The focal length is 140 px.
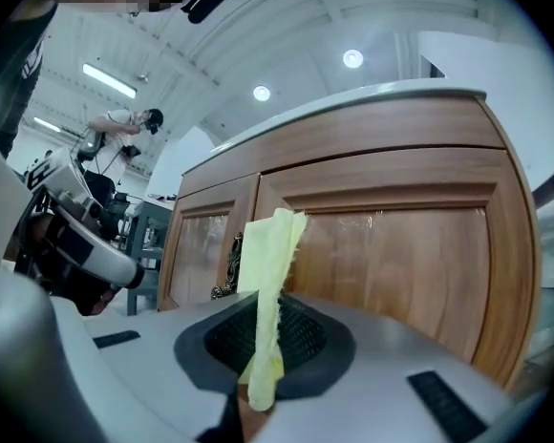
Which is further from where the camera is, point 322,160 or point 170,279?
point 170,279

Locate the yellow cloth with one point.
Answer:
[268, 286]

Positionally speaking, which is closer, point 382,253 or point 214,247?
point 382,253

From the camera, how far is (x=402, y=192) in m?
0.091

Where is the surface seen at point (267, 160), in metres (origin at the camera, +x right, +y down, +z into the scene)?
(-0.011, -0.077, 0.173)

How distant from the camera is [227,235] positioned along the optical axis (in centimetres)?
17.9

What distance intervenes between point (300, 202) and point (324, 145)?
0.219ft

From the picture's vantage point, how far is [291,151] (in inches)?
6.17

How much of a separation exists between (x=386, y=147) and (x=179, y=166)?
3855 mm

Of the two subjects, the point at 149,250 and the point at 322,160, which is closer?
the point at 322,160

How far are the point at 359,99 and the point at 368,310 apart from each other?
0.206 metres

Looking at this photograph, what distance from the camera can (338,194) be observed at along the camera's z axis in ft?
0.390

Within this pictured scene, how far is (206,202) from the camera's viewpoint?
229 mm

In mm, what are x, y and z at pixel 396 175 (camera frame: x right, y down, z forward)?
(97, -37, 95)

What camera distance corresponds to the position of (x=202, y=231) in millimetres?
225

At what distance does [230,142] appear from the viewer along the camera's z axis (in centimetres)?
23.4

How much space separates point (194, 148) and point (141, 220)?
3402 mm

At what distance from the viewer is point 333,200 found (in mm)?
121
